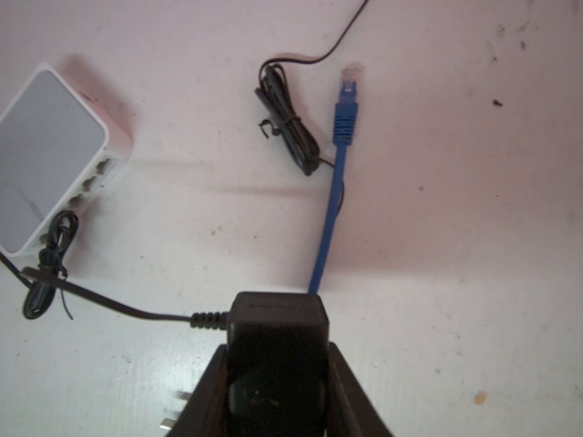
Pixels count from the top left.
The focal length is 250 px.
In the depth comparison of the white switch at (32,159) and the plug at (278,321), the closer one is the plug.
The surface at (382,205) appears at a camera distance of 6.1 inches.
As the crow flies, the plug at (278,321) to the surface at (470,308) is 5.2 inches.
The distance between the lens and the surface at (290,205) is 6.2 inches.
The surface at (470,308) appears at a camera distance of 6.0 inches.
Looking through the camera, the surface at (154,180) is about 6.4 inches away.
